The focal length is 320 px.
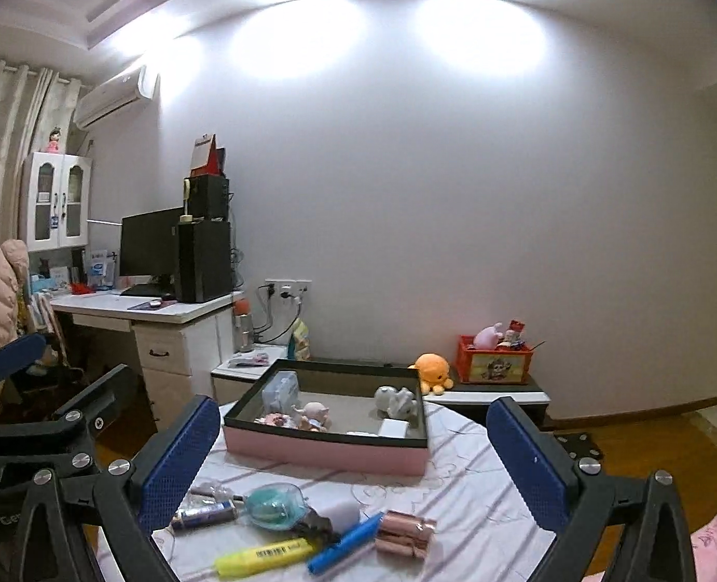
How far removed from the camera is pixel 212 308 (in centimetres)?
129.9

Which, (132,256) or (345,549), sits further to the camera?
(132,256)

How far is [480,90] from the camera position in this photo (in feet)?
4.25

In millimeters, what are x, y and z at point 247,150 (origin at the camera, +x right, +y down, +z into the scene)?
(-575, -750, 1499)

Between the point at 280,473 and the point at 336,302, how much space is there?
1.21 metres

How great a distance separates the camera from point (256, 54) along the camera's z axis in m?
1.41

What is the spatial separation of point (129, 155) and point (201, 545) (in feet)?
7.57

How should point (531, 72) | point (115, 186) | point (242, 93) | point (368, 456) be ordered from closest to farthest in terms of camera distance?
point (368, 456) → point (531, 72) → point (242, 93) → point (115, 186)

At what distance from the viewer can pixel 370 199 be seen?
1.46m

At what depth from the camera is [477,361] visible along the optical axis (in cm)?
128.1

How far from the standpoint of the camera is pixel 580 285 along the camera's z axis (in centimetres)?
136.4

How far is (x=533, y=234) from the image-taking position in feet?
4.50

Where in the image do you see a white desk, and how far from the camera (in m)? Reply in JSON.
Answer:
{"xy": [161, 316], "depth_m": 1.086}

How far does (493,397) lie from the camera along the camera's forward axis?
116.4cm

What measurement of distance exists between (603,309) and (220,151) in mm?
2146

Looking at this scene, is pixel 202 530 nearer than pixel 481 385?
Yes

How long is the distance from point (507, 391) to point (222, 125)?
1953mm

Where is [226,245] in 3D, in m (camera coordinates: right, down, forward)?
(-0.642, -0.226, 1.460)

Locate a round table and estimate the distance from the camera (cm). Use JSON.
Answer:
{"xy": [462, 565], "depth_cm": 20.8}
